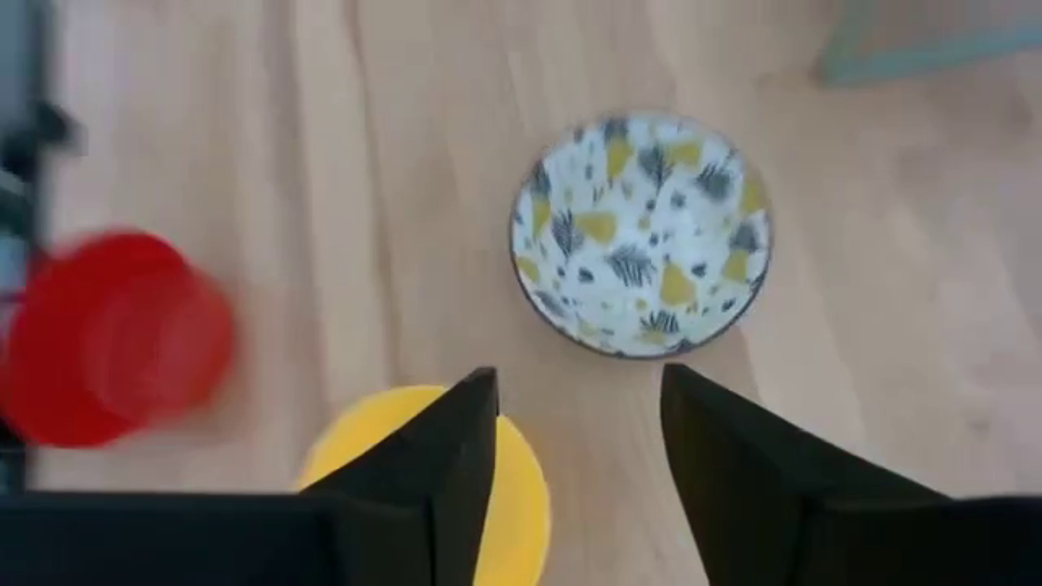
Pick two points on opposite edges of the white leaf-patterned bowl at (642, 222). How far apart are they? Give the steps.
Actual size ≈ 12.4 cm
Opposite edges: (512, 236), (770, 236)
Size in the image = 770 - 512 = 258 px
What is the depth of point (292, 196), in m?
0.332
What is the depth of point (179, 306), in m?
0.323
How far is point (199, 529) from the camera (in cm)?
3.5
